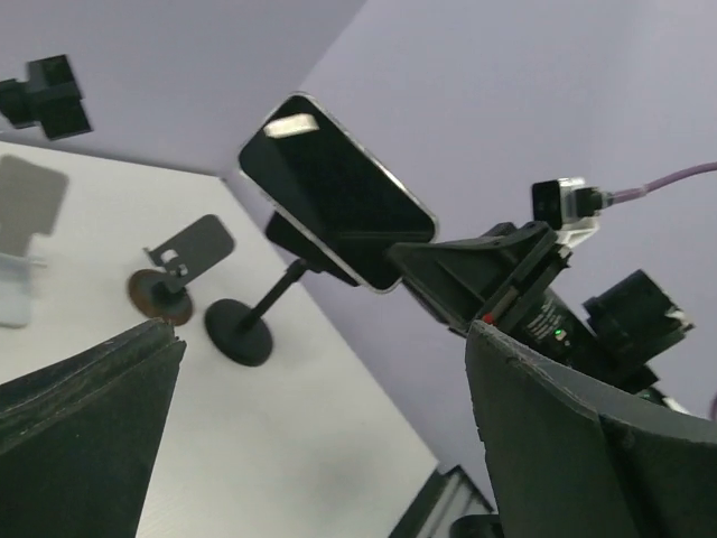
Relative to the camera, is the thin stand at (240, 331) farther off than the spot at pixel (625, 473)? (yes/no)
Yes
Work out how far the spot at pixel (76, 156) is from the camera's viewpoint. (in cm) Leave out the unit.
70.9
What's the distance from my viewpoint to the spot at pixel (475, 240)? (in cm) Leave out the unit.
37.8
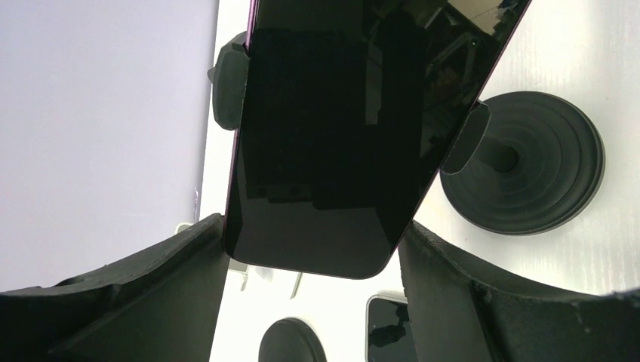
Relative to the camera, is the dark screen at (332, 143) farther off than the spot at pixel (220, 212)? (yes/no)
No
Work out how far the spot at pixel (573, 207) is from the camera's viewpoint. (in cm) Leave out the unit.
22.4
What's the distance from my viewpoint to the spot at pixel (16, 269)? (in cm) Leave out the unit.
44.3
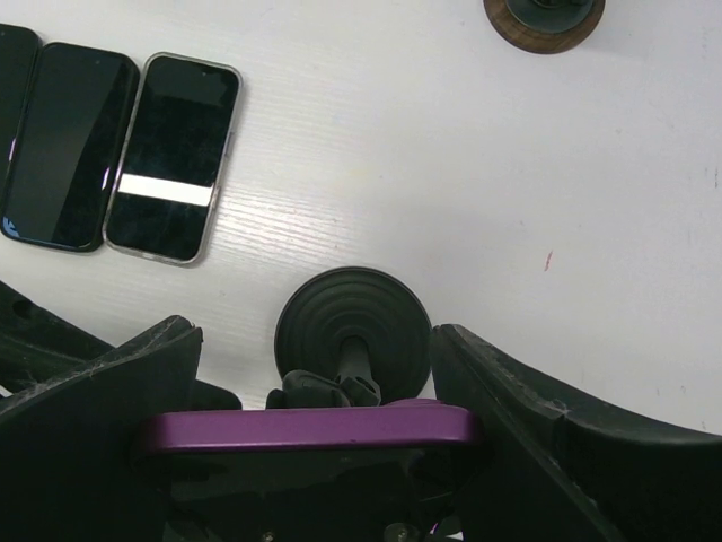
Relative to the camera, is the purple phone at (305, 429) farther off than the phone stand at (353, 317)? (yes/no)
No
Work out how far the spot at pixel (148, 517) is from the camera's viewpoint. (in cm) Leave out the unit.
10.1
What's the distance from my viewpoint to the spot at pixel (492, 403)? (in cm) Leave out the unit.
9.8
